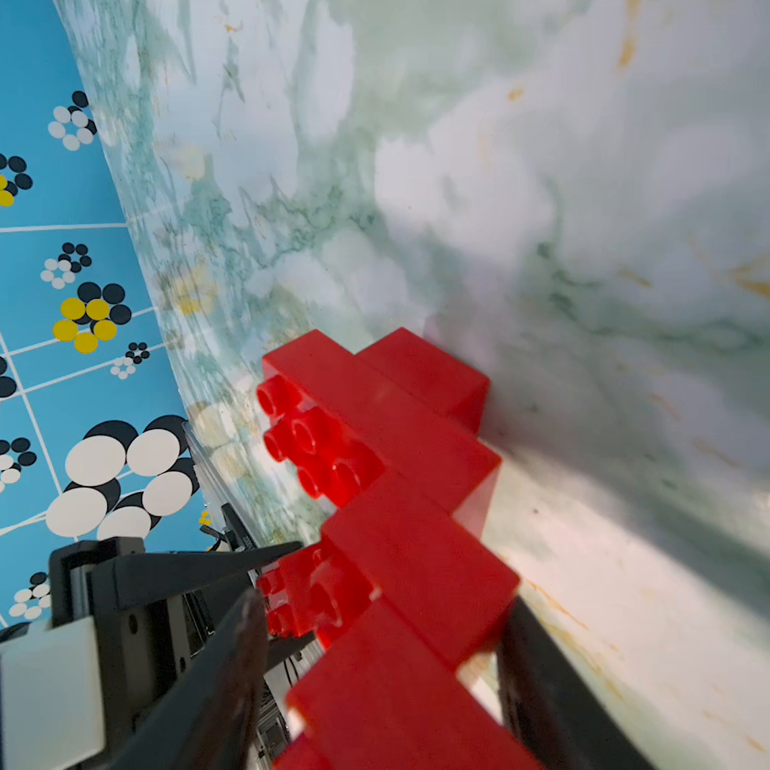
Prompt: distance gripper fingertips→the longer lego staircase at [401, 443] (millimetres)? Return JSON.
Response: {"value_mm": 34}

